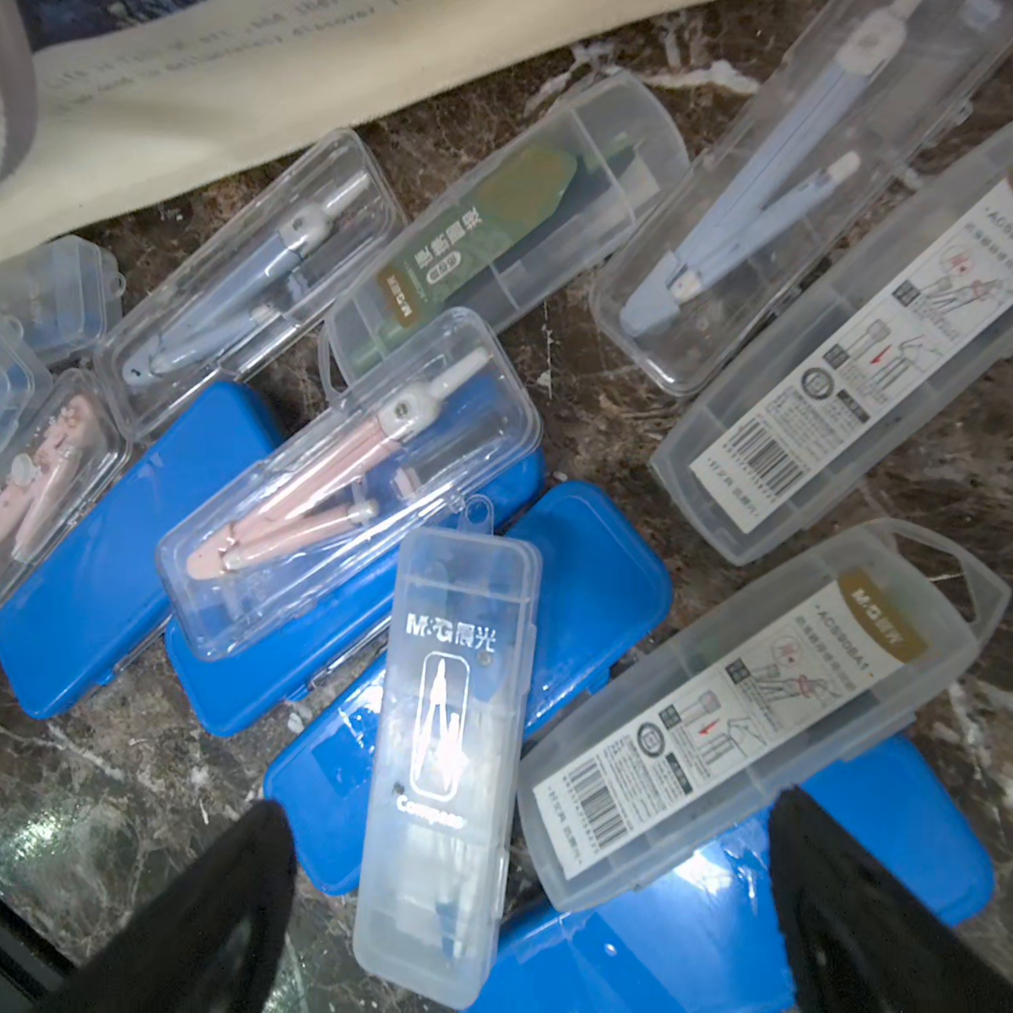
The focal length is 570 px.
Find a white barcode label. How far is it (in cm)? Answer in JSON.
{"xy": [999, 251], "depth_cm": 14.3}
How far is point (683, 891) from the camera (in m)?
0.162
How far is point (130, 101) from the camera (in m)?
0.185
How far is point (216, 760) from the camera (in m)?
0.228
